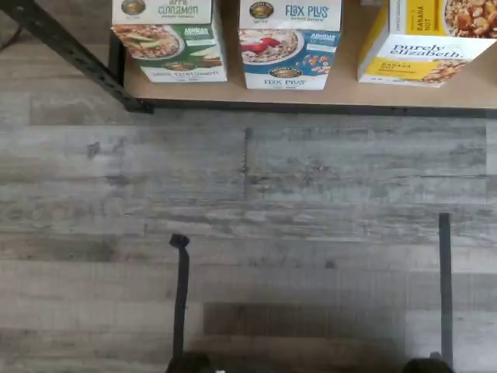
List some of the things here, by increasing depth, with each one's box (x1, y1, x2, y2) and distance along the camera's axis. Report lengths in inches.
1. yellow cereal box: [358, 0, 497, 87], 22.9 in
2. blue oatmeal box: [238, 0, 342, 90], 23.8 in
3. green oatmeal box: [112, 0, 227, 83], 23.9 in

